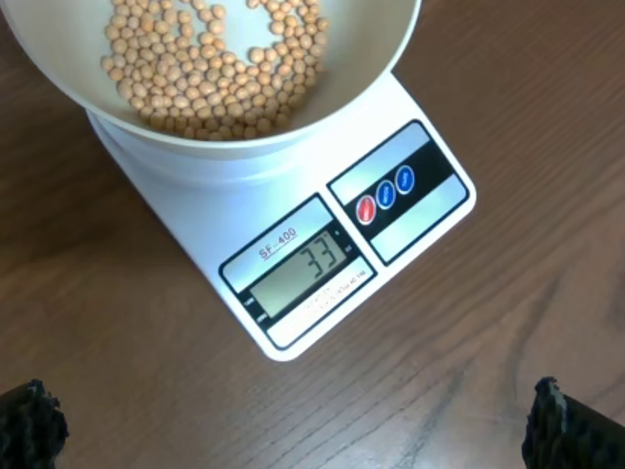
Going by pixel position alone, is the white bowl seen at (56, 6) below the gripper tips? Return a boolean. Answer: false
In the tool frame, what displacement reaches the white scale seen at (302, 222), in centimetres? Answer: right: 0.3 cm, down: 3.2 cm, forward: 17.0 cm
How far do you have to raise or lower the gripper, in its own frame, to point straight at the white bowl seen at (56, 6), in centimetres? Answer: up: 7.2 cm
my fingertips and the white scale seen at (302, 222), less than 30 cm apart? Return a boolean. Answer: true
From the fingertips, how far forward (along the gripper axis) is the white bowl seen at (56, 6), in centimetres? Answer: 16.0 cm
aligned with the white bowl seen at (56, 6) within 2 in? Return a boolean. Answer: false
